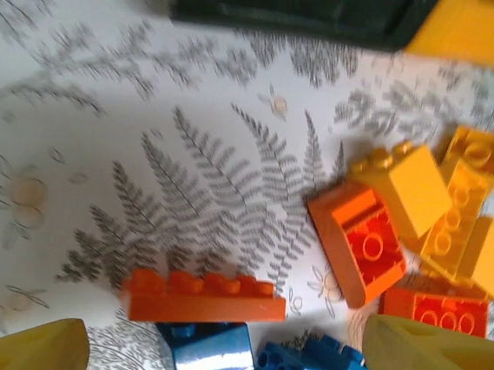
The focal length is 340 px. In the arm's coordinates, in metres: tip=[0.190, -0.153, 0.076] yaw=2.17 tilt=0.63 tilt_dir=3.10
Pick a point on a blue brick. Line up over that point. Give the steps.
Blue brick: pixel (203, 355)
Where the gripper would land: (189, 305)
Gap right in the picture ≈ 0.006 m
Gap up in the picture ≈ -0.020 m
Picture right, in the arm's axes = (cos(yaw), sin(yaw)) = (cos(2.17), sin(2.17)) = (-0.564, 0.826)
Picture up, in the arm's axes = (-sin(yaw), cos(yaw)) = (-0.826, -0.564)
Move = gap right × picture right + gap up × picture up = 0.006 × (-0.564, 0.826) + (-0.020) × (-0.826, -0.564) = (0.013, 0.016) m
Goal = tip + move = (0.190, -0.153) + (0.013, 0.016) = (0.203, -0.137) m
Distance to move = √(0.013² + 0.016²) = 0.021 m
Already lined up (within 0.02 m)? 0.021 ≥ 0.02, so no
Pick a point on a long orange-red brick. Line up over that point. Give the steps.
Long orange-red brick: pixel (203, 297)
Where the gripper would land: (189, 305)
Gap right in the picture ≈ 0.005 m
Gap up in the picture ≈ 0.002 m
Picture right, in the arm's axes = (cos(yaw), sin(yaw)) = (cos(2.17), sin(2.17)) = (-0.564, 0.826)
Picture up, in the arm's axes = (-sin(yaw), cos(yaw)) = (-0.826, -0.564)
Move = gap right × picture right + gap up × picture up = 0.005 × (-0.564, 0.826) + 0.002 × (-0.826, -0.564) = (-0.004, 0.003) m
Goal = tip + move = (0.190, -0.153) + (-0.004, 0.003) = (0.186, -0.150) m
Distance to move = √((-0.004)² + 0.003²) = 0.005 m
Already lined up (within 0.02 m)? 0.005 < 0.02, so yes
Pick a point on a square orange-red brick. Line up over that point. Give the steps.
Square orange-red brick: pixel (359, 243)
Where the gripper would land: (189, 305)
Gap right in the picture ≈ 0.092 m
Gap up in the picture ≈ 0.019 m
Picture right, in the arm's axes = (cos(yaw), sin(yaw)) = (cos(2.17), sin(2.17)) = (-0.564, 0.826)
Picture up, in the arm's axes = (-sin(yaw), cos(yaw)) = (-0.826, -0.564)
Move = gap right × picture right + gap up × picture up = 0.092 × (-0.564, 0.826) + 0.019 × (-0.826, -0.564) = (-0.068, 0.065) m
Goal = tip + move = (0.190, -0.153) + (-0.068, 0.065) = (0.122, -0.088) m
Distance to move = √((-0.068)² + 0.065²) = 0.094 m
Already lined up (within 0.02 m)? 0.094 ≥ 0.02, so no
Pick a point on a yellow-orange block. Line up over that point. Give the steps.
Yellow-orange block: pixel (398, 186)
Where the gripper would land: (189, 305)
Gap right in the picture ≈ 0.107 m
Gap up in the picture ≈ 0.047 m
Picture right, in the arm's axes = (cos(yaw), sin(yaw)) = (cos(2.17), sin(2.17)) = (-0.564, 0.826)
Picture up, in the arm's axes = (-sin(yaw), cos(yaw)) = (-0.826, -0.564)
Move = gap right × picture right + gap up × picture up = 0.107 × (-0.564, 0.826) + 0.047 × (-0.826, -0.564) = (-0.099, 0.062) m
Goal = tip + move = (0.190, -0.153) + (-0.099, 0.062) = (0.091, -0.091) m
Distance to move = √((-0.099)² + 0.062²) = 0.117 m
Already lined up (within 0.02 m)? 0.117 ≥ 0.02, so no
